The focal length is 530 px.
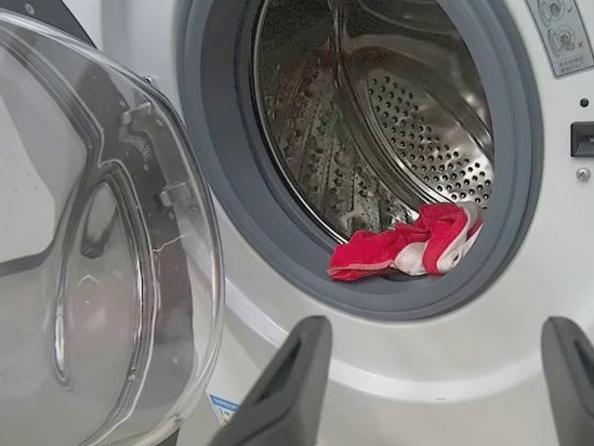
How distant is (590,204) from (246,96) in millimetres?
341

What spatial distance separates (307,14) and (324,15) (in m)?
0.038

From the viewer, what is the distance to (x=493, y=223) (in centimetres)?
35.4

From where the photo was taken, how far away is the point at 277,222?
54.2cm

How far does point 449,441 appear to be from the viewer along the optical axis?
45.9cm

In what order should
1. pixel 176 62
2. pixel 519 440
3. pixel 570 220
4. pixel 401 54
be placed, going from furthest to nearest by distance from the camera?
pixel 401 54 → pixel 176 62 → pixel 519 440 → pixel 570 220

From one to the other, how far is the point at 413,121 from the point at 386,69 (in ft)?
0.257

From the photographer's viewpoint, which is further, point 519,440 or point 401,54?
point 401,54

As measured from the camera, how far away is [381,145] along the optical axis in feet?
2.515

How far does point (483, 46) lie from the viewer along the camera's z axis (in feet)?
1.009

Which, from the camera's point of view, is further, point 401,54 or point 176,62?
point 401,54

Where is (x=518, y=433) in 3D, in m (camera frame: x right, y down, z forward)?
(0.180, 0.174, 0.405)

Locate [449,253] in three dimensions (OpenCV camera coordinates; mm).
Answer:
(124, 25, 421)

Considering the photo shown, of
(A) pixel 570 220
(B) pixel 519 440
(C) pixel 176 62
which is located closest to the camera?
(A) pixel 570 220

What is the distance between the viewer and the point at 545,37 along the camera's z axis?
285 mm

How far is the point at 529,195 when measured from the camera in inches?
13.09

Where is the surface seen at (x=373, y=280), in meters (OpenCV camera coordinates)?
(0.073, 0.055, 0.502)

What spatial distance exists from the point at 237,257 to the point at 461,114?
33.4cm

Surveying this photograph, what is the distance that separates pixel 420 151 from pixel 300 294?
321mm

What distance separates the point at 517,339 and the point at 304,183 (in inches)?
13.96

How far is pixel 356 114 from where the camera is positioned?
0.761 m

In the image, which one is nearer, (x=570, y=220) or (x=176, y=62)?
(x=570, y=220)

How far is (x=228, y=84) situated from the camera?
0.515 m
